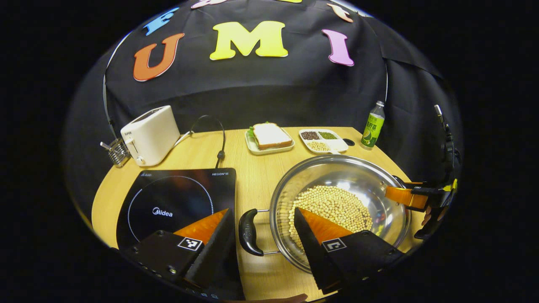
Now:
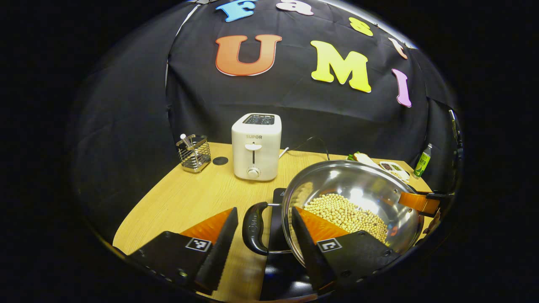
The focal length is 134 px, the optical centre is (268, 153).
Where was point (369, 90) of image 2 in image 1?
[284, 54]
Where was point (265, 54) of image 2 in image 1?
[168, 53]
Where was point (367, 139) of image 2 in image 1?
[292, 106]
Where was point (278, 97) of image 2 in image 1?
[181, 87]
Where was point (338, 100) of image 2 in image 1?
[245, 73]
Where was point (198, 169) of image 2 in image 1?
[121, 164]
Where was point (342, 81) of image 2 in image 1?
[246, 53]
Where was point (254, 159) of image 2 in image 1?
[136, 150]
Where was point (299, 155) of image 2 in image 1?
[200, 137]
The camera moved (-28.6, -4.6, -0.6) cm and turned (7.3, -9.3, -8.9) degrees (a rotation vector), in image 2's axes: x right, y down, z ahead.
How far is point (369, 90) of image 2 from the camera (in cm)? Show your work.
Match in image 1: (284, 54)
Lens distortion: too large to triangulate
Estimated depth ≈ 44.9 cm
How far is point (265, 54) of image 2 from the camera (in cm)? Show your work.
Match in image 1: (168, 53)
Lens distortion: too large to triangulate
Estimated depth ≈ 40.9 cm
